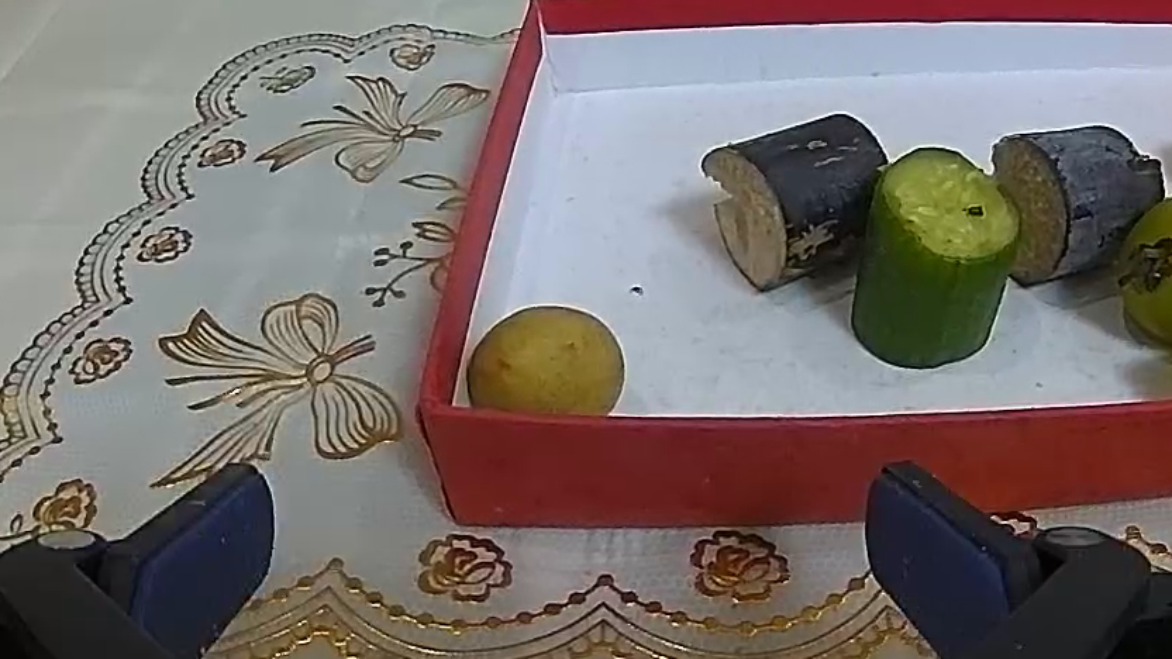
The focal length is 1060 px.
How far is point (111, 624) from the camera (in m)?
0.079
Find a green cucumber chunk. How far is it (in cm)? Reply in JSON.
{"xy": [934, 259], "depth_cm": 21.2}
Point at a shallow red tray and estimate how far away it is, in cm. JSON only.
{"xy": [1003, 465], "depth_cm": 18.1}
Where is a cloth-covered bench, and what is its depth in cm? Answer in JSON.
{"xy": [16, 164], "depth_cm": 36.0}
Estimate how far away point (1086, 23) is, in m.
0.324
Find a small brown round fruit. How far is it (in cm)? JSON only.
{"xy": [545, 362], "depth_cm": 20.7}
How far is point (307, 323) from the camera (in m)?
0.267
